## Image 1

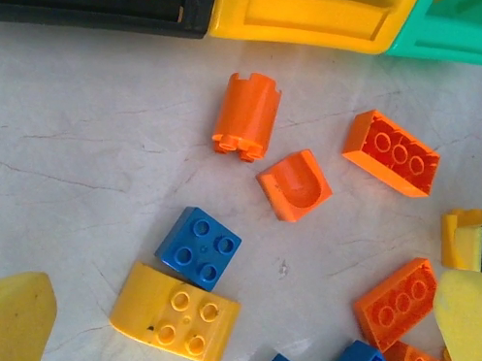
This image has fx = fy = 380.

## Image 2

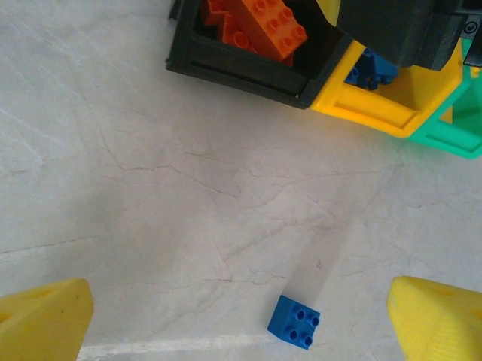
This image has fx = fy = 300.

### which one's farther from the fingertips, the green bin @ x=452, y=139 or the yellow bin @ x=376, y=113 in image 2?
the green bin

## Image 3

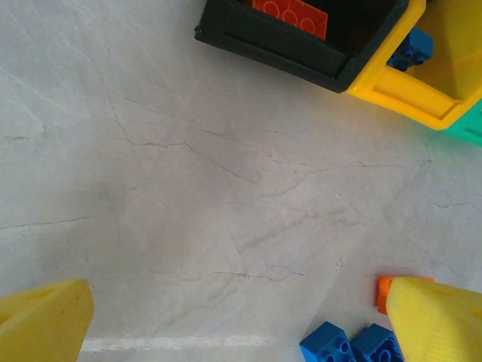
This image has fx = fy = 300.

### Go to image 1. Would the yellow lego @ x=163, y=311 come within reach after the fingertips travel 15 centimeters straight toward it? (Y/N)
Y

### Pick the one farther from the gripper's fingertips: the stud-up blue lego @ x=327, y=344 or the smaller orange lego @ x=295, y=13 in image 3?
the smaller orange lego

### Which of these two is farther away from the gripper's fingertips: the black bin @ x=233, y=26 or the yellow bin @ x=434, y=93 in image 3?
the yellow bin

